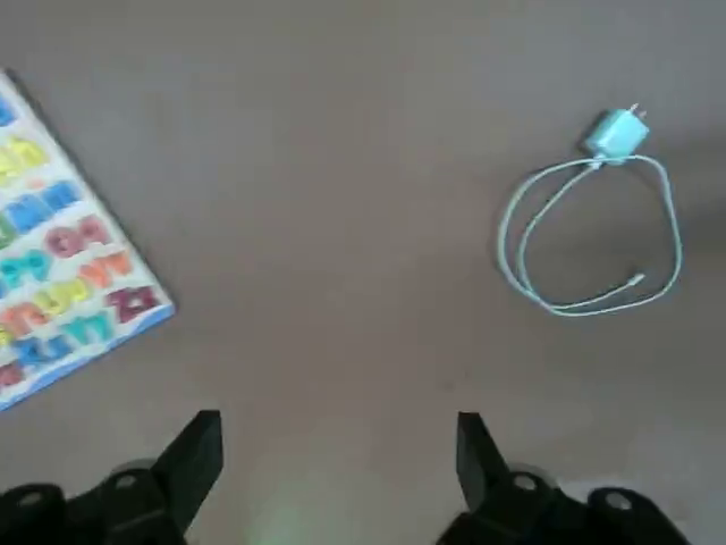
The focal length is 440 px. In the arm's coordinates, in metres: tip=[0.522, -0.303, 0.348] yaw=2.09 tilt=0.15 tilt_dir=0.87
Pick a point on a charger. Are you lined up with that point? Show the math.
Charger: pixel (616, 136)
Where the gripper would land: (346, 241)
Gap right in the picture ~ 0.277 m
Gap up in the picture ~ 0.111 m
Picture right, in the arm's axes = (cos(yaw), sin(yaw)) = (cos(2.09), sin(2.09)) = (-0.496, 0.868)
Picture up, in the arm's axes = (-sin(yaw), cos(yaw)) = (-0.868, -0.496)
Move = gap right * picture right + gap up * picture up = 0.277 * (-0.496, 0.868) + 0.111 * (-0.868, -0.496) = (-0.234, 0.185) m
New position = tip + move = (0.522, -0.303) + (-0.234, 0.185) = (0.288, -0.118) m
Length of the move = sqrt((-0.234)**2 + 0.185**2) = 0.298 m
Lined up (within 0.02 m)? 0.298 >= 0.02, so no
